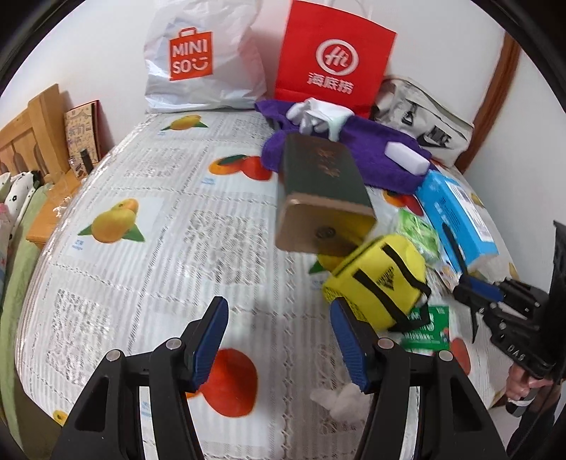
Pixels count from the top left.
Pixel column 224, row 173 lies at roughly 25.3 centimetres from the camera.
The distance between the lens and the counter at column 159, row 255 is 17.5 centimetres.
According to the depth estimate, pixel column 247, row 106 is 36.9 centimetres from the camera.
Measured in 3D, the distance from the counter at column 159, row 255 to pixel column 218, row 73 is 32.7 centimetres.
